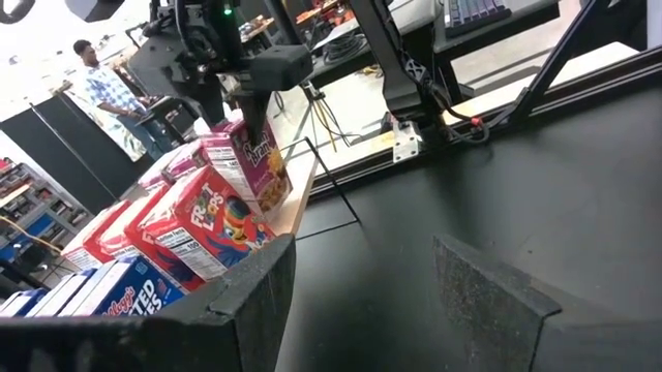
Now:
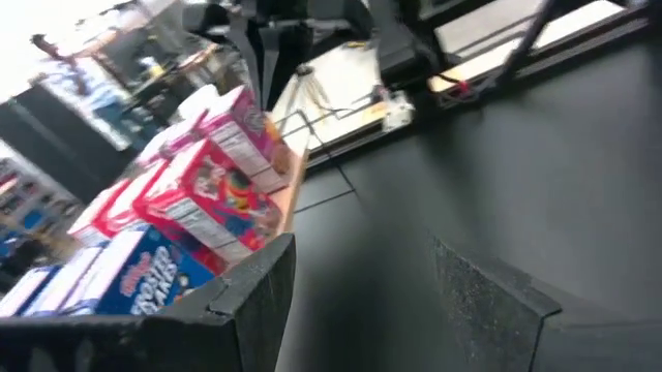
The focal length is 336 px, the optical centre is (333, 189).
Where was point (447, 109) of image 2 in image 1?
[455, 143]
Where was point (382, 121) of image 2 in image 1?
[391, 150]
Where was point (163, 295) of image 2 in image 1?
hidden
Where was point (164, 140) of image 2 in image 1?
[168, 161]
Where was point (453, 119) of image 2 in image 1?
[462, 153]
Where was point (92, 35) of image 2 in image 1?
[117, 50]
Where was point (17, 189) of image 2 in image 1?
[29, 194]
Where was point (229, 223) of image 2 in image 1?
[223, 255]
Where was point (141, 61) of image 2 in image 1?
hidden
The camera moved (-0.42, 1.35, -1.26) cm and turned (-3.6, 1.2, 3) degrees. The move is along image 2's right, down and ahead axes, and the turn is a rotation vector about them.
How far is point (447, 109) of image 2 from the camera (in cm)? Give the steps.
Match in image 1: (455, 143)
Lens distortion: small
Without the rotation = (455, 143) rotated by (3.6, -1.2, -3) degrees = (445, 116)
Shift in y = 116 − 109 = 7 px, too small to triangulate
Estimated depth ≈ 60.6 cm
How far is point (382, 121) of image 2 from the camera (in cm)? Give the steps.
Match in image 1: (391, 150)
Lens distortion: small
Without the rotation = (391, 150) rotated by (3.6, -1.2, -3) degrees = (382, 126)
Shift in y = 126 − 121 = 5 px, too small to triangulate
Estimated depth ≈ 69.2 cm
